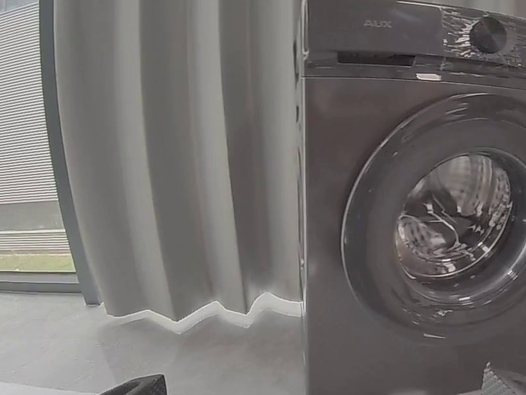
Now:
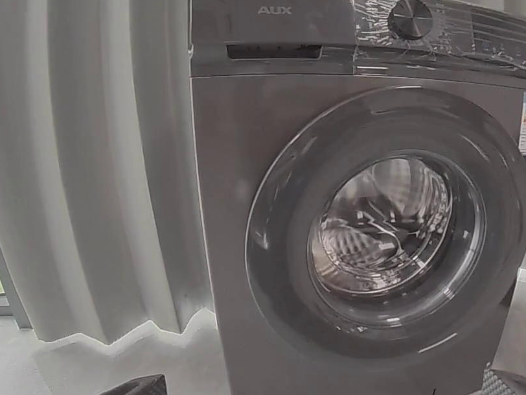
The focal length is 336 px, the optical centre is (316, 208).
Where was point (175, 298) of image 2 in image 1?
[244, 281]
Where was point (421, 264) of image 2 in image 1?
[486, 249]
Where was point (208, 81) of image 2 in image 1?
[313, 82]
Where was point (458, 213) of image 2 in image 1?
[519, 204]
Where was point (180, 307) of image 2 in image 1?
[247, 289]
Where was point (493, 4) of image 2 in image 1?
out of view
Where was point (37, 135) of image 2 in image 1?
[123, 124]
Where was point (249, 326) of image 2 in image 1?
[333, 299]
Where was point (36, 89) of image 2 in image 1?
[124, 81]
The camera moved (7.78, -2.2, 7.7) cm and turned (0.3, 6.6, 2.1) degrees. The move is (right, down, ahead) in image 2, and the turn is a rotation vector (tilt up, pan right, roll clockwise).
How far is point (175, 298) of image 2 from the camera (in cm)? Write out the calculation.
Same point in image 1: (244, 281)
Lens distortion: too large to triangulate
Depth by eye ≈ 91.8 cm
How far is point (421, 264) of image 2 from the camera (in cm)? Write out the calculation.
Same point in image 1: (486, 249)
Lens distortion: too large to triangulate
Depth by eye ≈ 64.2 cm
